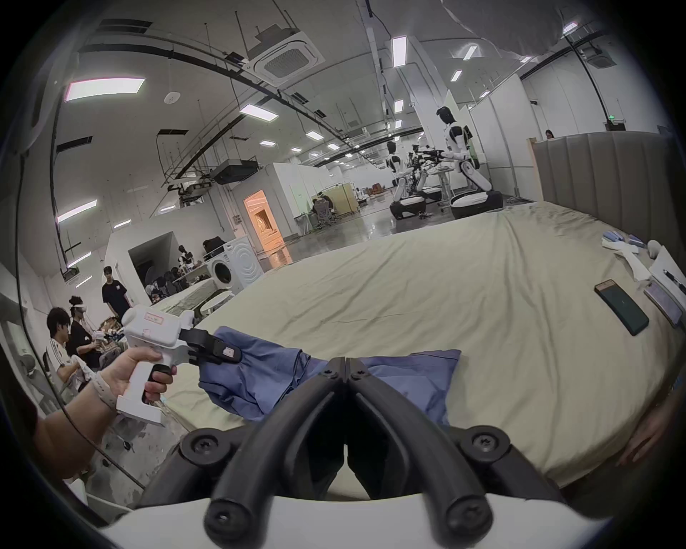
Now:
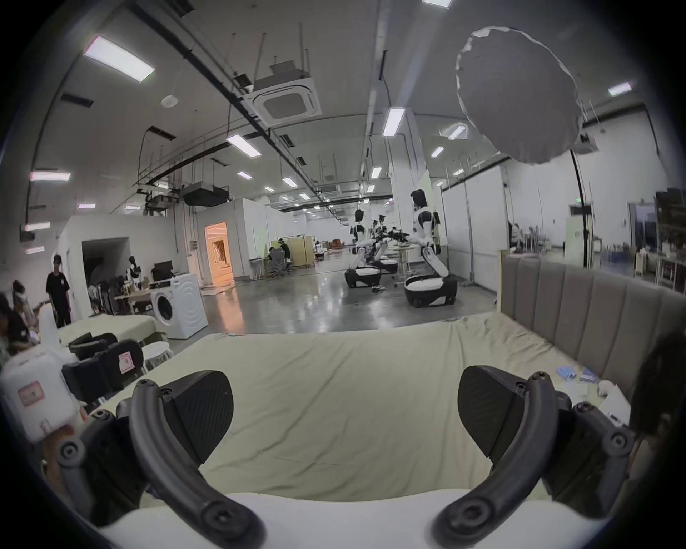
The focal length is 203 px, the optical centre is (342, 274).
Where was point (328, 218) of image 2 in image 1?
[362, 164]
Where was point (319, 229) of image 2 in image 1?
[356, 177]
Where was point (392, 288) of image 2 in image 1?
[439, 213]
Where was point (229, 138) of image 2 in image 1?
[243, 110]
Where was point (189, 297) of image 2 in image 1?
[244, 257]
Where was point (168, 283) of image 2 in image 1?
[222, 249]
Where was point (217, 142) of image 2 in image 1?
[231, 118]
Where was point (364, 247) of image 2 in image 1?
[404, 178]
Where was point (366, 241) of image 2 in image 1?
[404, 171]
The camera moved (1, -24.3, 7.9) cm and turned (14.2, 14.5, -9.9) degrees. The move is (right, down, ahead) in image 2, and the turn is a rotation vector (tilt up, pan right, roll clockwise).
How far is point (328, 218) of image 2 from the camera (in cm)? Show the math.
Match in image 1: (362, 164)
Lens distortion: too large to triangulate
Depth ≈ 816.5 cm
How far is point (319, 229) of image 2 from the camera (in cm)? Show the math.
Match in image 1: (356, 177)
Lens distortion: too large to triangulate
Depth ≈ 823.1 cm
